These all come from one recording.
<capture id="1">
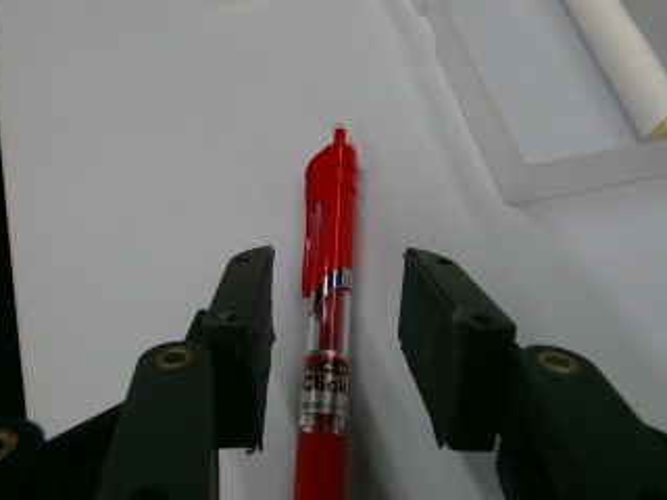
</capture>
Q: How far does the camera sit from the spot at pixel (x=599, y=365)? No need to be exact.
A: 12 centimetres.
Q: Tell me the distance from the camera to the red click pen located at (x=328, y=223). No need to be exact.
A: 13 centimetres.
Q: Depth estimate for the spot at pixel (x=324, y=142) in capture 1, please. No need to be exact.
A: 16 centimetres.
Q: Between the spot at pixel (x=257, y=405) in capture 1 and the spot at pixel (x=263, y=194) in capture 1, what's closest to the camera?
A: The spot at pixel (x=257, y=405) in capture 1.
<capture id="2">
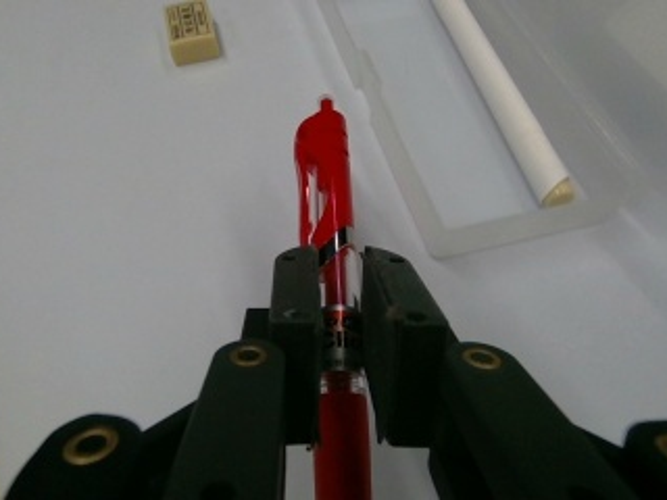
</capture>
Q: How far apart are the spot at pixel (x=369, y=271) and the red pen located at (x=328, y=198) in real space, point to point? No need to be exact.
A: 2 centimetres.
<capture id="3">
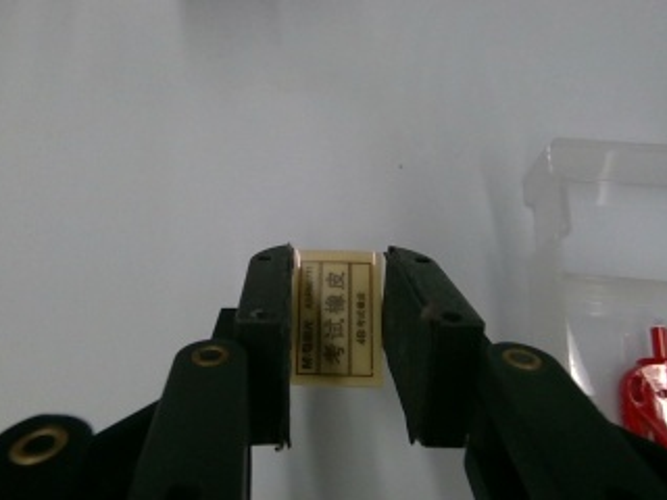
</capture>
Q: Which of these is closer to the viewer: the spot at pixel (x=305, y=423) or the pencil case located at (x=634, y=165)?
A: The spot at pixel (x=305, y=423).
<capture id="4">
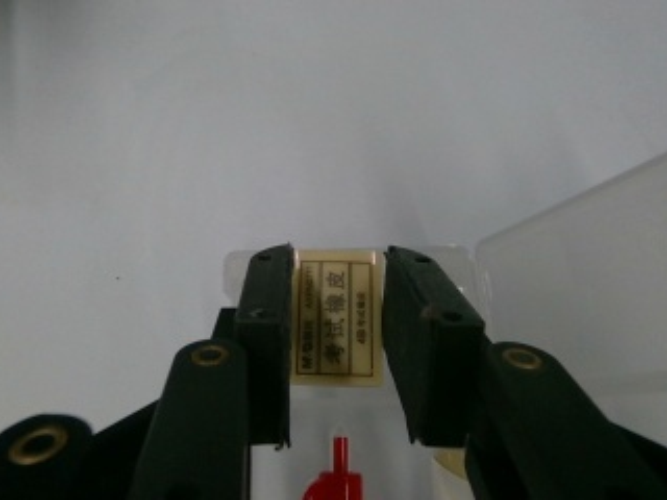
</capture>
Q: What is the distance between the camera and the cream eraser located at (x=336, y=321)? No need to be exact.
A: 10 centimetres.
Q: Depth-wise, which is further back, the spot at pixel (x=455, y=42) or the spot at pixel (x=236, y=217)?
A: The spot at pixel (x=455, y=42).
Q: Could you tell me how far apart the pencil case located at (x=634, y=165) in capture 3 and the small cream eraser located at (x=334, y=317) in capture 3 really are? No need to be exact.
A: 12 centimetres.
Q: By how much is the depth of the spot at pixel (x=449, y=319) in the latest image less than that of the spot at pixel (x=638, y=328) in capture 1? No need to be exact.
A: 5 centimetres.
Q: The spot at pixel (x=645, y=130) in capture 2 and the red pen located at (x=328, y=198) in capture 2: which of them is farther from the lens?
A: The spot at pixel (x=645, y=130) in capture 2.
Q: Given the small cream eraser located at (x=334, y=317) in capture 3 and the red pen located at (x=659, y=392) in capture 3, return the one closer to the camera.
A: The small cream eraser.
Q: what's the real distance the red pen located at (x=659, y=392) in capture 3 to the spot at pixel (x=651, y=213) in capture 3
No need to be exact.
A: 6 centimetres.
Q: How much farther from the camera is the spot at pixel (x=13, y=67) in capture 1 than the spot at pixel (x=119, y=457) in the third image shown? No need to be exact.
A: 13 centimetres.
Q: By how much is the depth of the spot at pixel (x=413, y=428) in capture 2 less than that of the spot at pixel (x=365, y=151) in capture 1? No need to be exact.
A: 8 centimetres.
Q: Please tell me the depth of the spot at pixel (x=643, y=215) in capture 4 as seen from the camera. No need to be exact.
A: 17 centimetres.
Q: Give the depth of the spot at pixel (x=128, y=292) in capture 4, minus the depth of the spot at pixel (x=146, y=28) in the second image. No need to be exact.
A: -9 centimetres.
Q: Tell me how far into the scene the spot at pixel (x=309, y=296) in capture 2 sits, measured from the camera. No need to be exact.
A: 8 centimetres.
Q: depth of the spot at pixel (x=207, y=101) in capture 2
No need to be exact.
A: 20 centimetres.
